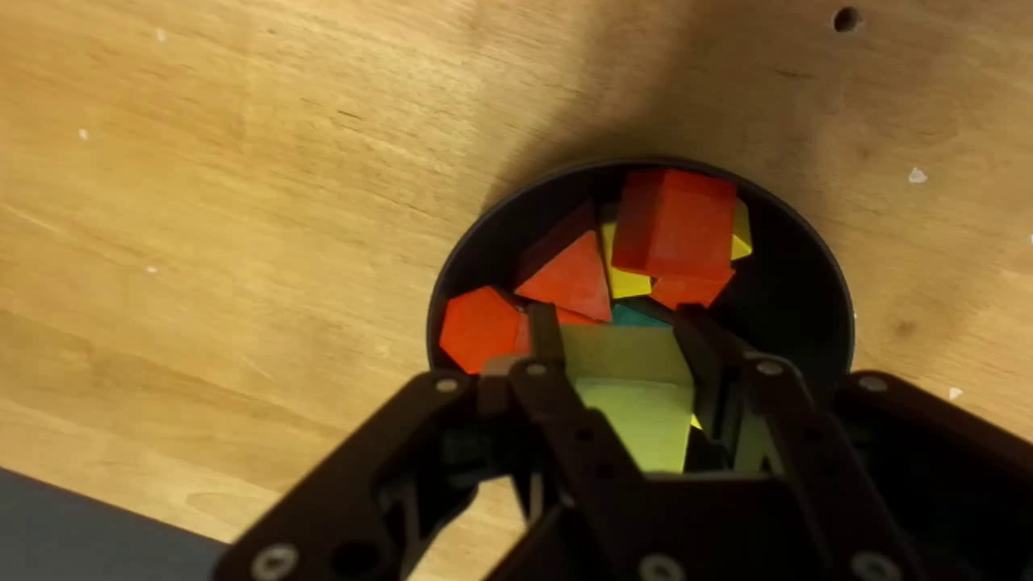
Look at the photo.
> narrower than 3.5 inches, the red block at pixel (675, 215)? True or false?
true
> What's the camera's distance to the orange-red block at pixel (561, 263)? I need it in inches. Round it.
9 inches
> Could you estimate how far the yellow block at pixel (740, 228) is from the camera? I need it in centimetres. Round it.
22 centimetres
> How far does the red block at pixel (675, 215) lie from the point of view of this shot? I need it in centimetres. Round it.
21 centimetres
